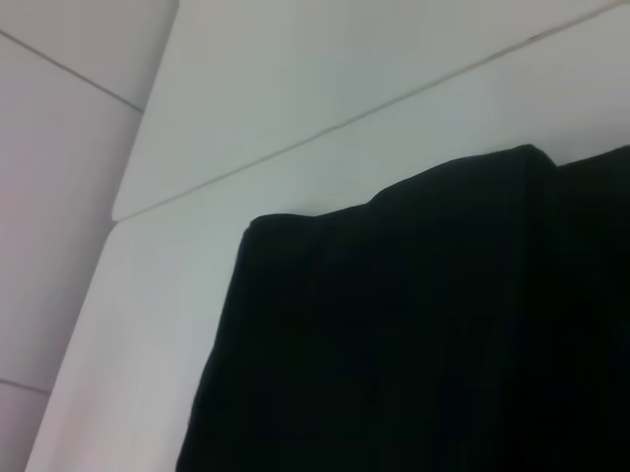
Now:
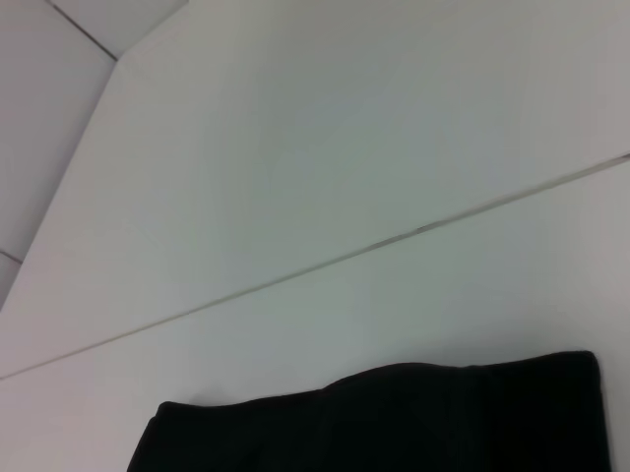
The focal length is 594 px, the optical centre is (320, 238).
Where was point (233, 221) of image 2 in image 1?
[335, 54]
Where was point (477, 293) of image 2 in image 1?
[585, 101]
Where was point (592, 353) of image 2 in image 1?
out of view
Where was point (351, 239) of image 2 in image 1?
[455, 60]
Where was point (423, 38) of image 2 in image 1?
out of view
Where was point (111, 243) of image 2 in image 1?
[221, 87]
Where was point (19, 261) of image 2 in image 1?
[140, 110]
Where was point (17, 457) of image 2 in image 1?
[157, 276]
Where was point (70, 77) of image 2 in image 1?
out of view
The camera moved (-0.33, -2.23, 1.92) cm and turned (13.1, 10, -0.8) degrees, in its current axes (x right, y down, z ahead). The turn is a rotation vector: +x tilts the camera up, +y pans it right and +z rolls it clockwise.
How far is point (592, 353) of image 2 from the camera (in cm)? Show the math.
Match in image 1: out of view, so can't triangulate
Depth by eye ≈ 24.5 cm
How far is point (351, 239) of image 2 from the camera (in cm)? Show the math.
Match in image 1: (455, 60)
Lens distortion: small
With the camera's turn undone = (455, 60) rotated by (-13.1, -10, 0.8) degrees = (347, 205)
Parallax in y = 205 - 239 = -34 px
Pixels from centre = 205 - 238 = -33 px
Depth = (focal length * move down - pixels from centre * move ahead) / parallax = (594 * (-2.23) - (-33) * 1.92) / (-34) = (-1324.62 - (-63.36)) / (-34) = -1261.26 / (-34) = 37.1 cm
